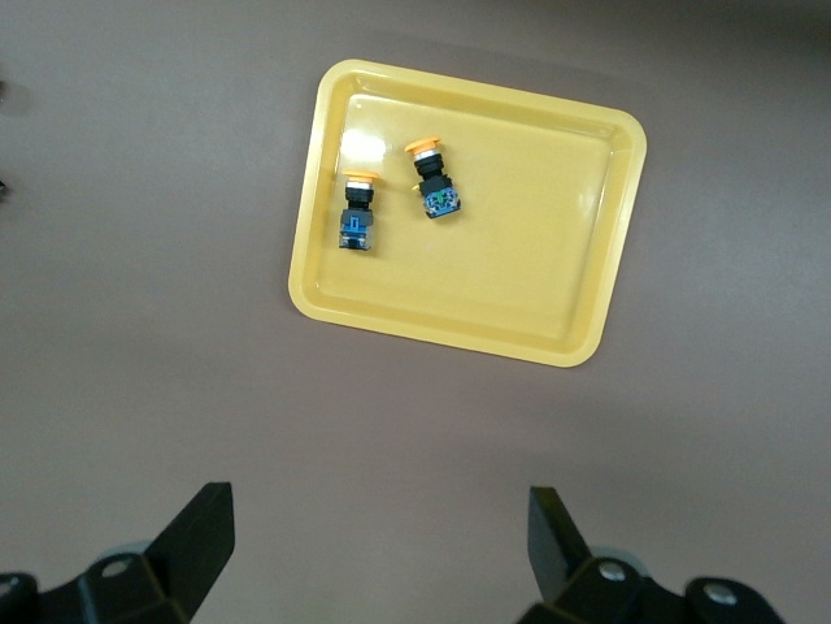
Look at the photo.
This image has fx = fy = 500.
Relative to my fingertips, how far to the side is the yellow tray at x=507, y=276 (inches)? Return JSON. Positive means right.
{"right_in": 4}
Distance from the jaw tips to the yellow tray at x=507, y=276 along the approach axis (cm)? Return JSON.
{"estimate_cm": 39}
